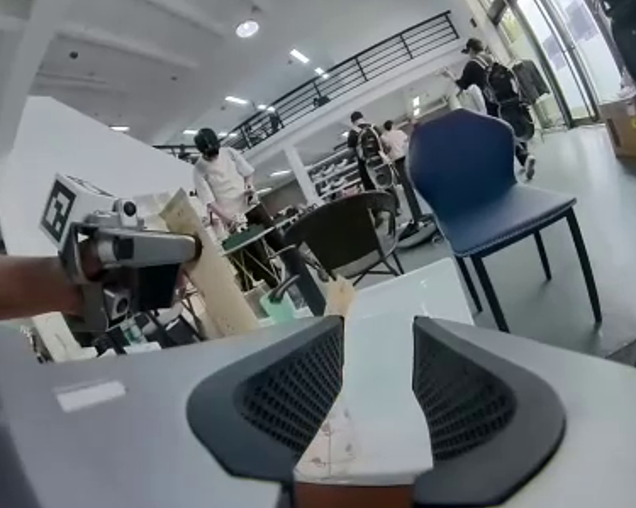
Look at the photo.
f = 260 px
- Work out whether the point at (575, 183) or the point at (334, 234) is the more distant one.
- The point at (575, 183).
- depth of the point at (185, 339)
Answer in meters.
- Approximately 2.23 m.
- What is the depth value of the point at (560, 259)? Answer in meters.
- Approximately 0.85 m.
